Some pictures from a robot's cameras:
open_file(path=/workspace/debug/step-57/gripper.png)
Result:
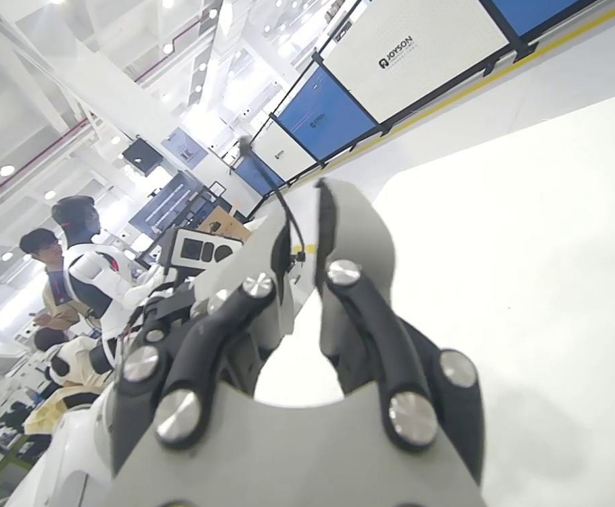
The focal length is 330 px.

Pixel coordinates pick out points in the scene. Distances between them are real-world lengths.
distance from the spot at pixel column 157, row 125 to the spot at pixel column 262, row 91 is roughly 2.8 m
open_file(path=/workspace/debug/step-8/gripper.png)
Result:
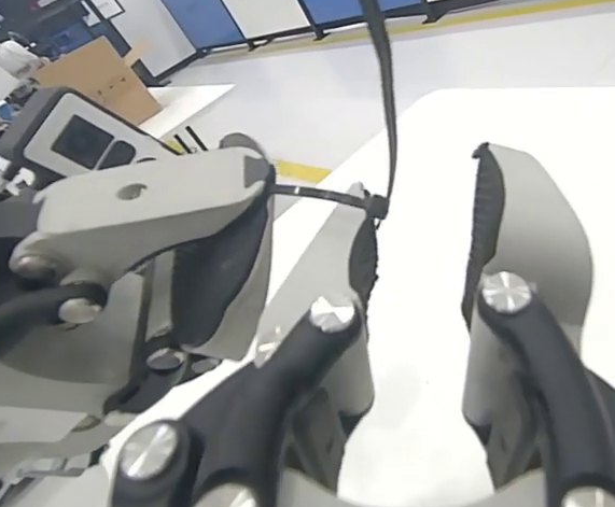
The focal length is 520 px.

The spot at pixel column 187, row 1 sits 4.6 m from the camera.
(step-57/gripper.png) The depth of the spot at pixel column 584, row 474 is 0.2 m.
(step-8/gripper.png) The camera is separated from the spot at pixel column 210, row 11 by 4.5 m.
